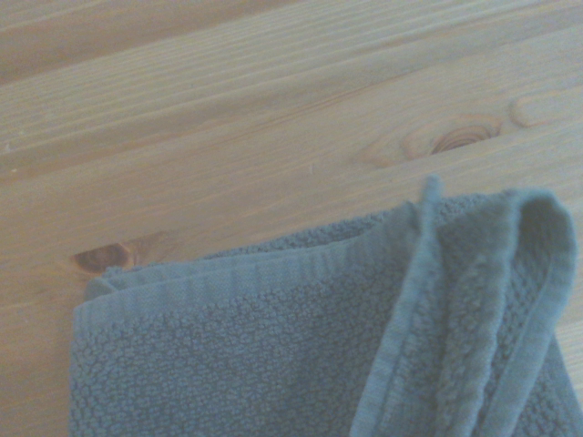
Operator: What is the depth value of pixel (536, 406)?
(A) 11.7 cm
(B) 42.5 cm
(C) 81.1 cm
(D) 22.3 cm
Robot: (D) 22.3 cm
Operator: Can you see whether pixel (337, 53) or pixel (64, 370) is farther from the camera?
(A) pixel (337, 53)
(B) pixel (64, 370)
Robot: (A) pixel (337, 53)
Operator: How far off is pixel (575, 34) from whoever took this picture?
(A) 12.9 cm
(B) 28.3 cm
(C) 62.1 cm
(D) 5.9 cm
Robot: (B) 28.3 cm
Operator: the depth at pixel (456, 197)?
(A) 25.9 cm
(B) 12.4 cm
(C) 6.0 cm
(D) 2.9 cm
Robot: (A) 25.9 cm
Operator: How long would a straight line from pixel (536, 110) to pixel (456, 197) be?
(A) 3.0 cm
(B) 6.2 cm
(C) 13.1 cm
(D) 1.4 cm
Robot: (B) 6.2 cm
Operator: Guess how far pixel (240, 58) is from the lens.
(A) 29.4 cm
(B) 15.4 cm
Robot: (A) 29.4 cm
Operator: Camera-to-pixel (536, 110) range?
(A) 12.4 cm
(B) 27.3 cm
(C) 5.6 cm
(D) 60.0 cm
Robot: (B) 27.3 cm
